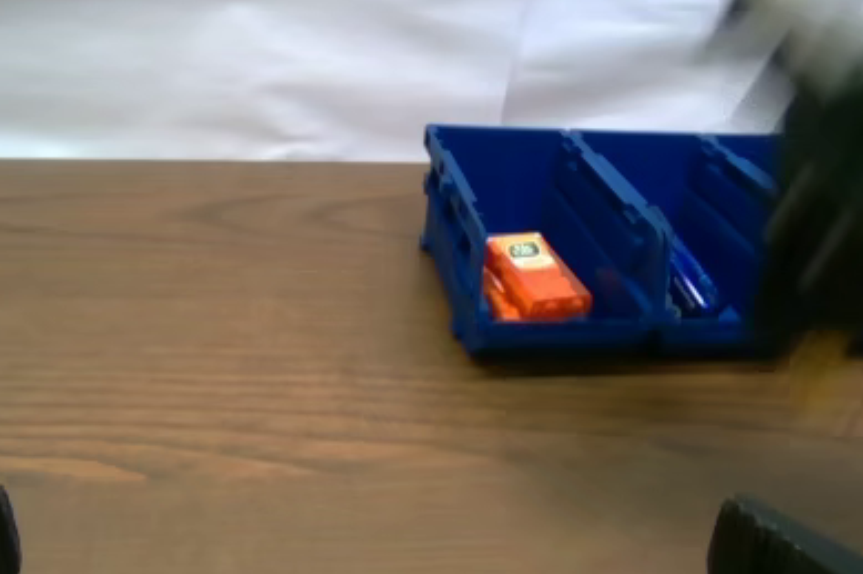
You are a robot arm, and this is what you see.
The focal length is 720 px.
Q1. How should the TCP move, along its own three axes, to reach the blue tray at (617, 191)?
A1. Right 5.2in; down 2.7in; forward 12.6in

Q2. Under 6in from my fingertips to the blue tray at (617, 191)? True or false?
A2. False

